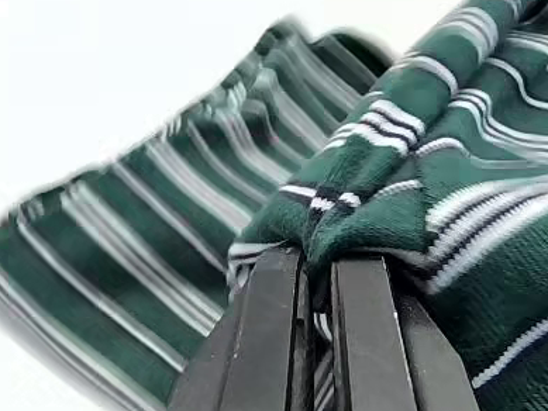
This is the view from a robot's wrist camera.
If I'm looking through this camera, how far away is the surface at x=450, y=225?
7 cm

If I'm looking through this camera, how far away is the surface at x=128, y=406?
13 cm

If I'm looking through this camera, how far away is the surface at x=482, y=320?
7 cm

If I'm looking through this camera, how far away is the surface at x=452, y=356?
6 cm

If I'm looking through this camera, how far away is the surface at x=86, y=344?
13 cm

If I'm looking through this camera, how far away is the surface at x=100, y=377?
13 cm

